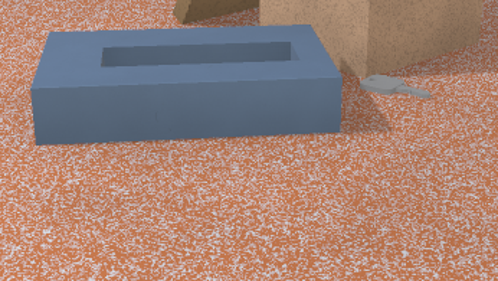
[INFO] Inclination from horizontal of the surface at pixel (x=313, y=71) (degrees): 2
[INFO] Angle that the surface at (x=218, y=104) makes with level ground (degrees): 90
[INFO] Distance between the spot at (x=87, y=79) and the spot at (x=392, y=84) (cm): 17.7
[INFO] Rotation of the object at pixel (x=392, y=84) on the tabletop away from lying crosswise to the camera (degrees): 38
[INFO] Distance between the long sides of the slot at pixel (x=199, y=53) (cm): 3.4
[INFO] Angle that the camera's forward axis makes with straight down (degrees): 67
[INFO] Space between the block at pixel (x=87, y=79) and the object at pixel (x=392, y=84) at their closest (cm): 2.4
